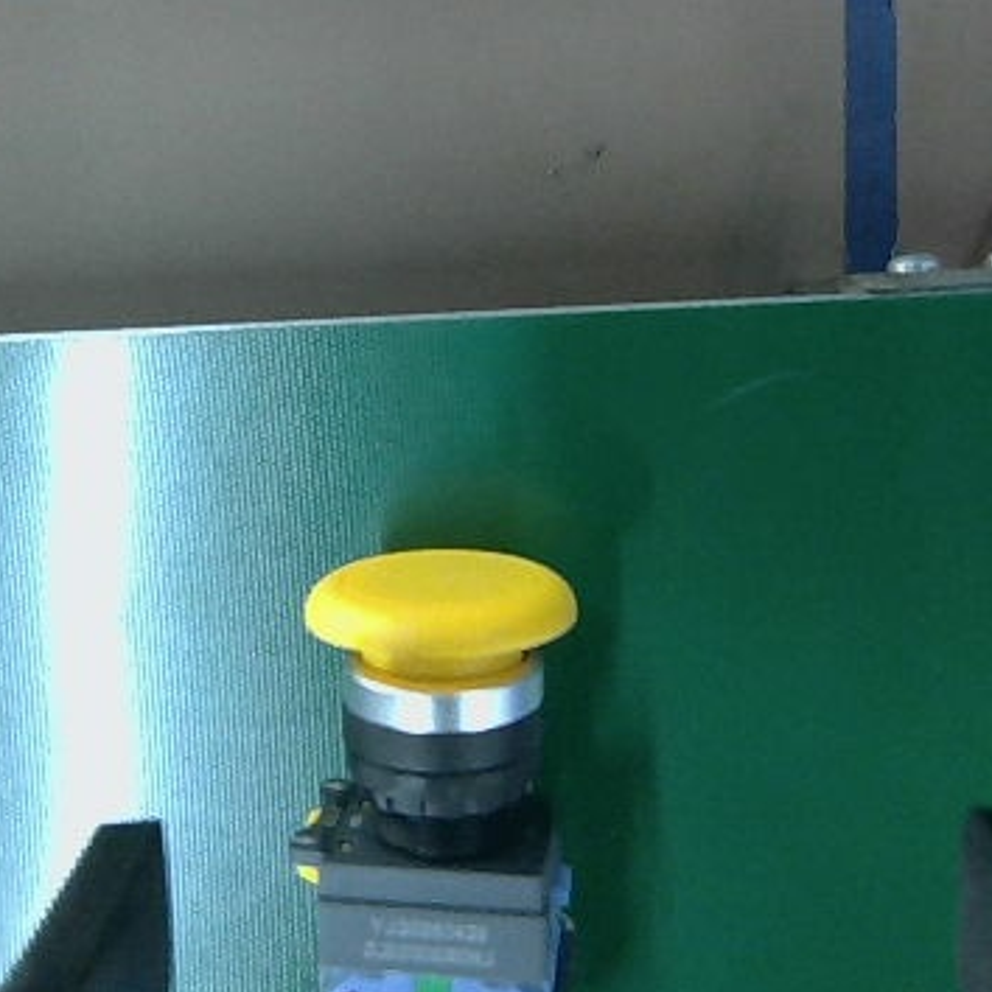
From the jaws, how far left or right is the yellow button at (438, 615)? Tell me briefly.
Answer: 15 mm to the left to line up with the yellow button at (438, 615).
Do the fingers need to come up or go down in the wrist cam's view to aim at the yellow button at (438, 615)? Tell me briefly.
Answer: Up, in its own frame.
How far back from the lens is the yellow button at (438, 615)? Tell me briefly.
Answer: 184 mm, roughly.
